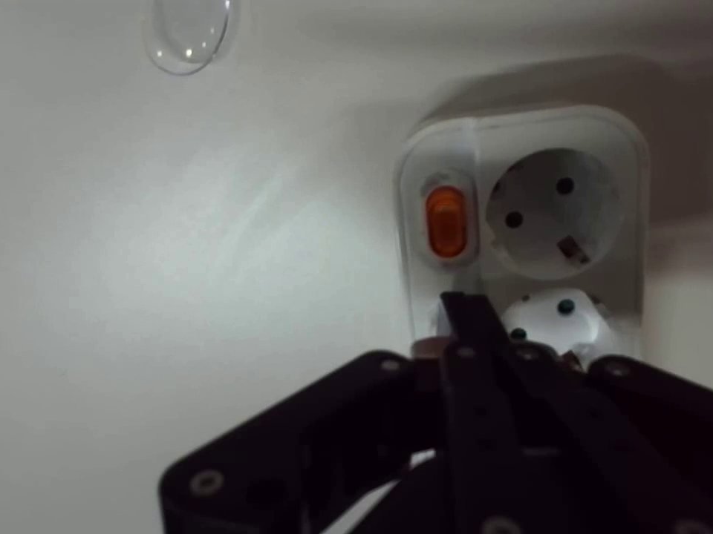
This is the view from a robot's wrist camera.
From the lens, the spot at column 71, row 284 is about 23.0 cm away.
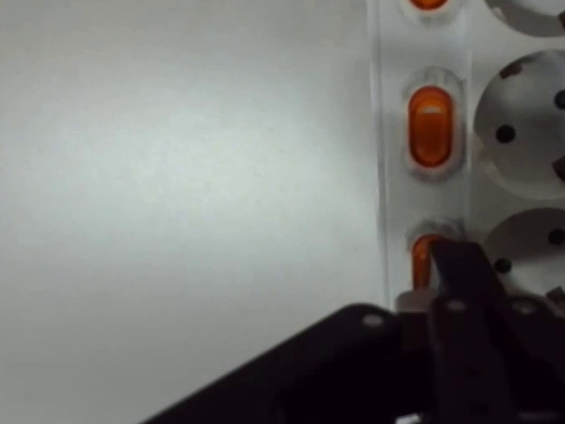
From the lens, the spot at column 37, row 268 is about 25.3 cm away.
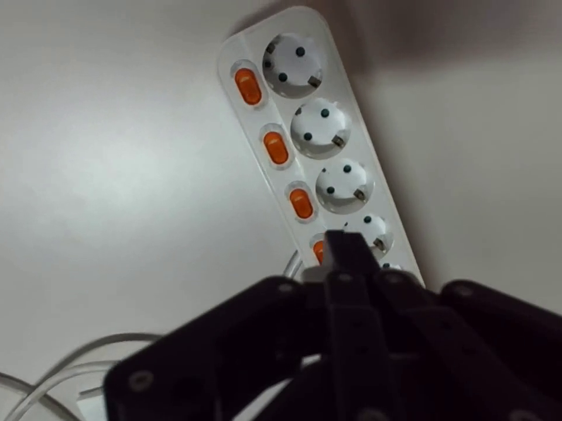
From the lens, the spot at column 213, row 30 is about 28.5 cm away.
